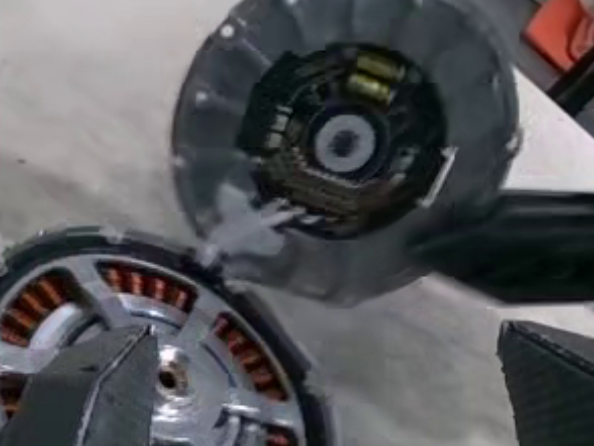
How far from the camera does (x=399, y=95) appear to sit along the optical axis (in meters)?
0.173

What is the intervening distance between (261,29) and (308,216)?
0.042 meters

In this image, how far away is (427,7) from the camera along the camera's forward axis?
165 mm

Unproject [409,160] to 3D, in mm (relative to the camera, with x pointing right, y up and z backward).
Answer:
(24, 13, -177)

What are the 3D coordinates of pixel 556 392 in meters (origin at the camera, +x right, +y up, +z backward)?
(0.029, -0.019, -0.089)

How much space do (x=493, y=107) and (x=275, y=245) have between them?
55 millimetres

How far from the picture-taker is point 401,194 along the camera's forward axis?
178 mm

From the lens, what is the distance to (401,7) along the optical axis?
0.166 m

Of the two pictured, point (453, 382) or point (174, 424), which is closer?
point (174, 424)

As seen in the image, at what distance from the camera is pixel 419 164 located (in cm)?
17.7

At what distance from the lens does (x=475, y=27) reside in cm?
16.7

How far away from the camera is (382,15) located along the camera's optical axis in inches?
6.54

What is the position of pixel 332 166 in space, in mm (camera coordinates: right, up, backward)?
(7, 12, -178)

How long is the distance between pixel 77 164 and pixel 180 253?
0.166 ft

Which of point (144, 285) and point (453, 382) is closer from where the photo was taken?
point (144, 285)

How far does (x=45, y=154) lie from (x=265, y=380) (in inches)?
3.31

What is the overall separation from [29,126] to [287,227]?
74 mm

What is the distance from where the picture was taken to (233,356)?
0.157m

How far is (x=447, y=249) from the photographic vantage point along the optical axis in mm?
179

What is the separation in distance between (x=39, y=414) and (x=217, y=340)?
0.084 meters
